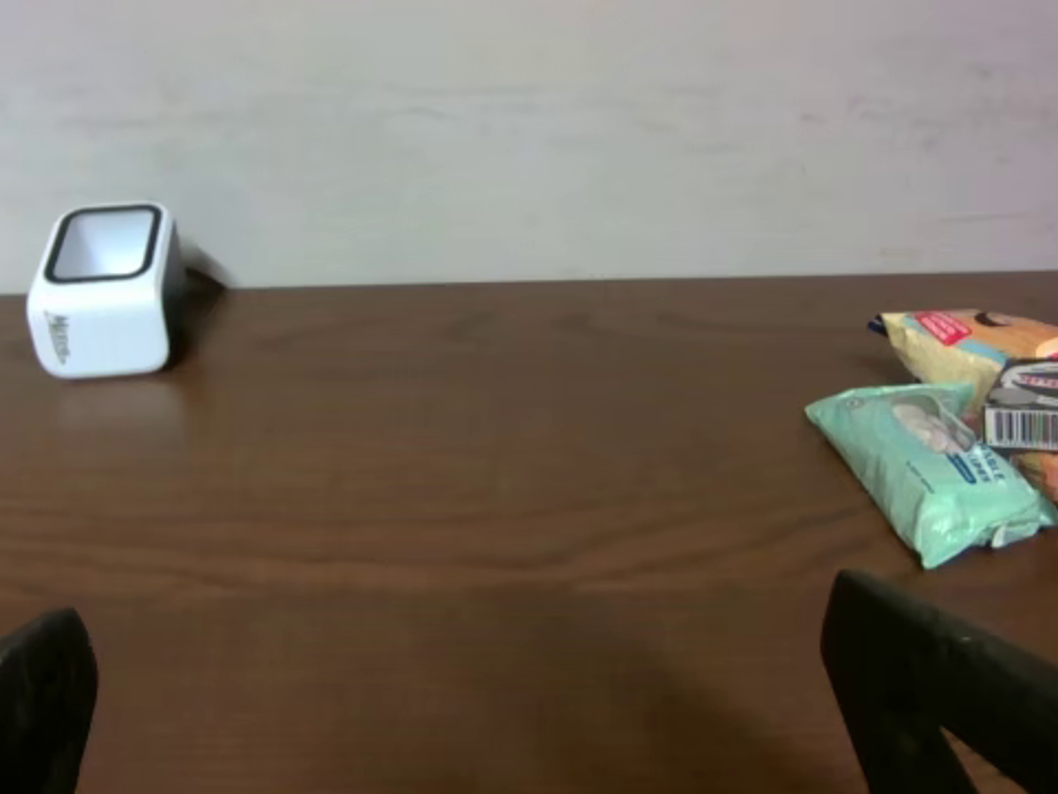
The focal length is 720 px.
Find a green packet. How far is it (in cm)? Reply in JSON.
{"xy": [957, 499], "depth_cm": 32.0}
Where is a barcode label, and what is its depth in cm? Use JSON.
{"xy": [1015, 428], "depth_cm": 32.7}
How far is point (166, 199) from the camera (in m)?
0.583
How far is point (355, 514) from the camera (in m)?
0.364
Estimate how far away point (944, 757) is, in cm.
7.9
